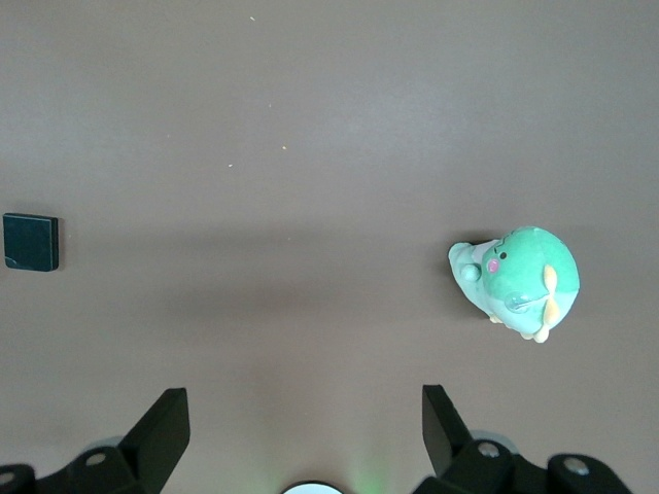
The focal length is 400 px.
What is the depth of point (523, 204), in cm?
58.3
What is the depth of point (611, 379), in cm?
63.5
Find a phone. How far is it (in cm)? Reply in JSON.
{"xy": [32, 242], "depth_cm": 59.1}
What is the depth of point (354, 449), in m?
0.670
